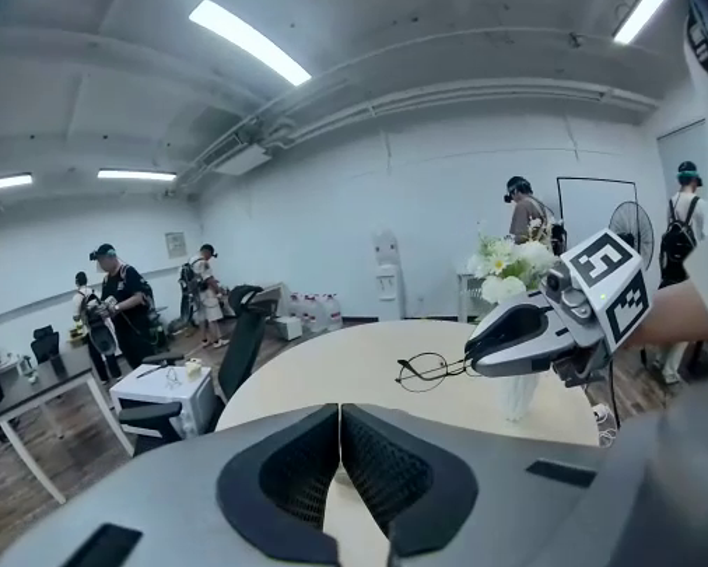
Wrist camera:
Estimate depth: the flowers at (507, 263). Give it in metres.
Somewhere near 0.278 m.

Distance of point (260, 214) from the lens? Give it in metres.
Approximately 3.347 m.

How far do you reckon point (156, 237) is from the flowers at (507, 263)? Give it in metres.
It comes to 4.890 m.

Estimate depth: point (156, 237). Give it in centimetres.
The camera is 302.1 cm from point (156, 237).

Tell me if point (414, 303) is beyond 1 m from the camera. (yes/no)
yes

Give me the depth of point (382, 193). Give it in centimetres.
The camera is 267.6 cm from point (382, 193).

